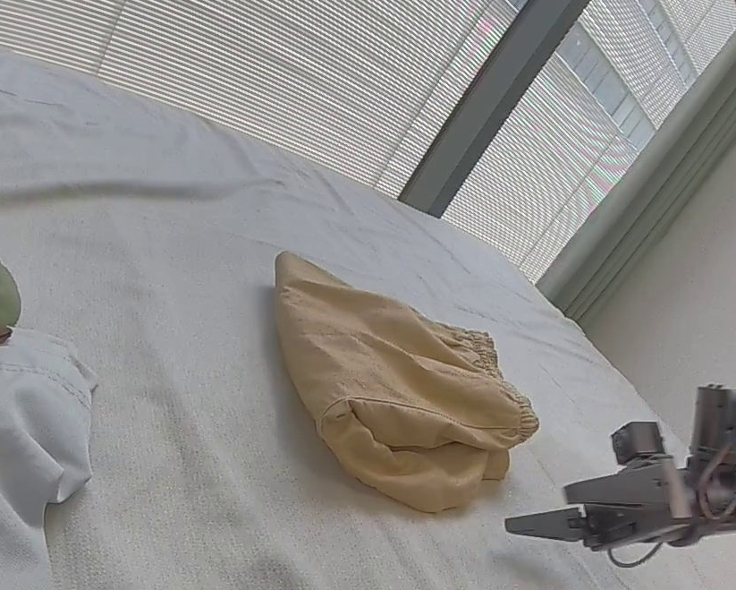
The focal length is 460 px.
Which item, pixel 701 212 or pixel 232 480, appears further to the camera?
pixel 701 212

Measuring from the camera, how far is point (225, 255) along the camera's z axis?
0.498 metres

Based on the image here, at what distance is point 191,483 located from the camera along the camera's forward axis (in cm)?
24.2

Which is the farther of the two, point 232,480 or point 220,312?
point 220,312

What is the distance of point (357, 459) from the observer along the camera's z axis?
0.973 ft

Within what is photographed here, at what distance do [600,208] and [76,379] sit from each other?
1.984m

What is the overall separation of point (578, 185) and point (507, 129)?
45.9cm

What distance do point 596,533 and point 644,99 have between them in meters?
1.878

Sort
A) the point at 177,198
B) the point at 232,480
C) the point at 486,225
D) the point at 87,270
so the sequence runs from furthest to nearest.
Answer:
the point at 486,225, the point at 177,198, the point at 87,270, the point at 232,480

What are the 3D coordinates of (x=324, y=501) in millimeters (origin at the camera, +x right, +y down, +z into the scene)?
(-30, 133, 281)

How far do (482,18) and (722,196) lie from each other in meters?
1.317

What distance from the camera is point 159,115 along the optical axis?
2.907 ft

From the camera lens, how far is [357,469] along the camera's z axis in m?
0.293

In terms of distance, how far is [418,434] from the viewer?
0.333 metres

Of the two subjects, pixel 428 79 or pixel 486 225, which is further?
pixel 486 225

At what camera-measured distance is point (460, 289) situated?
2.962 feet

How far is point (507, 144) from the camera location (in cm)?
156.9

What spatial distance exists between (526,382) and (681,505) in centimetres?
41.8

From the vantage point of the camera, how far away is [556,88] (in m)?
1.495

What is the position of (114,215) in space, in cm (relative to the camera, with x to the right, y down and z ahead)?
(-25.5, -8.9, 44.7)

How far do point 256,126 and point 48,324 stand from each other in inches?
42.90

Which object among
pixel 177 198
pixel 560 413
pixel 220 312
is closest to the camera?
pixel 220 312

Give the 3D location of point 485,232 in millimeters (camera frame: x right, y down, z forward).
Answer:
(441, -247, 1757)
